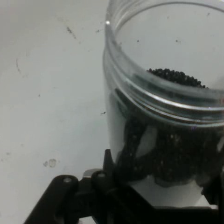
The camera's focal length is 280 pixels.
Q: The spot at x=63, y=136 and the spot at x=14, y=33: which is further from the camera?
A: I'd go with the spot at x=14, y=33.
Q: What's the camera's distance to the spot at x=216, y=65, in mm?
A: Maybe 368 millimetres.
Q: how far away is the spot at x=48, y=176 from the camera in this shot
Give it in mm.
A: Maybe 398 millimetres.
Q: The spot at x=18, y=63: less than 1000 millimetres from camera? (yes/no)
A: Yes
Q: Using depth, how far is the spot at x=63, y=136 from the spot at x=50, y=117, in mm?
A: It's about 45 millimetres.
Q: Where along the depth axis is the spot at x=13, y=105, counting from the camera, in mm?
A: I'd say 484 millimetres.
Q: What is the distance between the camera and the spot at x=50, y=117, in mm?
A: Depth: 445 millimetres.
